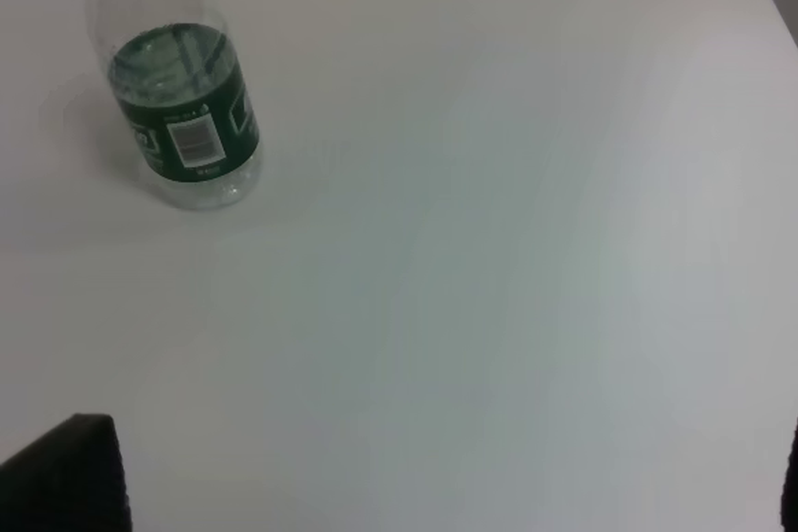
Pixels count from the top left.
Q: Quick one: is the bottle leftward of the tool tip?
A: Yes.
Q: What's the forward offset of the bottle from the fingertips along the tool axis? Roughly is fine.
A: About 271mm.
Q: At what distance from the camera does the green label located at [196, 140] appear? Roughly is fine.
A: About 393mm.
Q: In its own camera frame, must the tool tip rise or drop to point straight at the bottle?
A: Up.
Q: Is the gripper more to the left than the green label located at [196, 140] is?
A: No.
